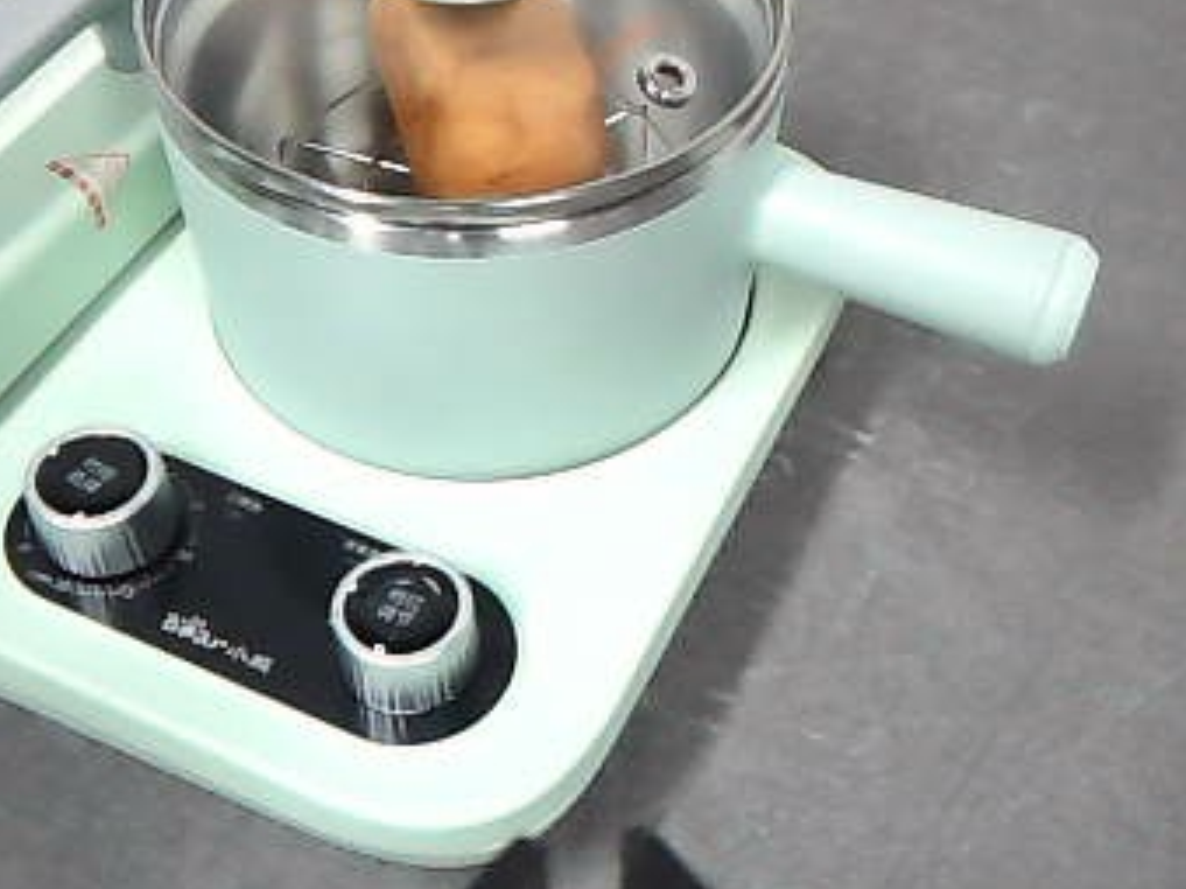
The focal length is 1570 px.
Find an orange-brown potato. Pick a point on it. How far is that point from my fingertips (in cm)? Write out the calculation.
Where the fingertips would meet: at (590, 887), depth ≈ 12.3 cm
Orange-brown potato: at (491, 85), depth ≈ 37.4 cm
Ahead = object depth − fingertip depth = 37.4 − 12.3 = 25.1 cm
Right of the fingertips ≈ -2.1 cm
Down from the fingertips ≈ -13.0 cm
Distance = √(ahead² + right² + down²) = √(25.1² + (-2.1)² + (-13.0)²) = 28.3 cm
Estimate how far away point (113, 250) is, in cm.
43.7
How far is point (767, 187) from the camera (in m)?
0.379
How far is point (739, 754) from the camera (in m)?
0.419
